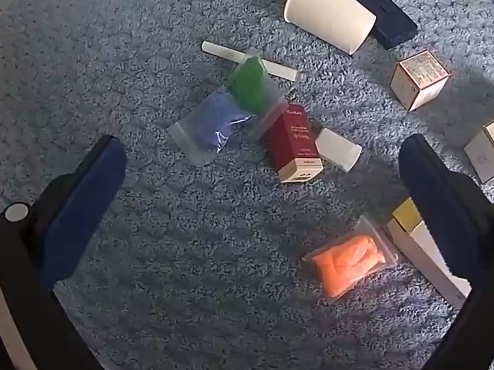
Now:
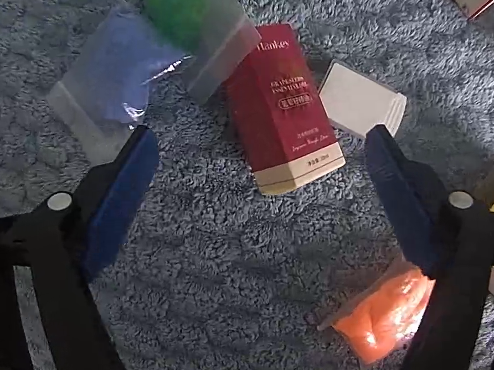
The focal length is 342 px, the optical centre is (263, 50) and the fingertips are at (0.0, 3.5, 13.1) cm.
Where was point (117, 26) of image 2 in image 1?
[218, 98]
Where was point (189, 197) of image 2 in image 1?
[242, 186]
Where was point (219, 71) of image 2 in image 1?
[266, 125]
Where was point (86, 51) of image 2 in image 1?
[196, 110]
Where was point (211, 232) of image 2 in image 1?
[250, 205]
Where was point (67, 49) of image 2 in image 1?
[183, 107]
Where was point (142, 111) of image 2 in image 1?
[225, 139]
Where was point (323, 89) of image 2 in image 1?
[317, 140]
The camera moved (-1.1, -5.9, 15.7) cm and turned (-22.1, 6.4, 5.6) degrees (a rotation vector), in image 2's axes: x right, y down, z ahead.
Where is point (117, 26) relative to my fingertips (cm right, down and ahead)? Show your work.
Match in image 1: (218, 98)
Lens distortion: too large to triangulate
Estimated depth ≈ 14.6 cm
Right of the camera ≈ -6.7 cm
Down from the camera ≈ -1.1 cm
From the fingertips = (right, down, depth) - fingertips = (-6.7, -1.1, 14.6) - (0.0, 3.5, 13.1) = (-6.7, -4.6, 1.5) cm
Would the fingertips close on that exact spot? no
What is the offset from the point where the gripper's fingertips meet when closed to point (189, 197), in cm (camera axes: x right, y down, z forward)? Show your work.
Match in image 1: (242, 186)
Lens distortion: significant, but it mostly cancels in the depth
Without the rotation = (242, 186) rotated by (22.1, -6.4, -5.6) degrees = (212, 51)
Parallax in y = 51 - 197 = -146 px
Pixels from centre = 51 - 50 = 1 px
Depth = (focal length · move down - pixels from centre · move ahead) / parallax = (342 · (-5.9) - 1 · 15.7) / (-146) = (-2017.8 - 15.7) / (-146) = -2033.5 / (-146) = 13.9 cm
Right of the camera ≈ -3.3 cm
Down from the camera ≈ 6.6 cm
From the fingertips = (right, down, depth) - fingertips = (-3.3, 6.6, 13.9) - (0.0, 3.5, 13.1) = (-3.3, 3.1, 0.8) cm
Would the fingertips close on that exact spot? no
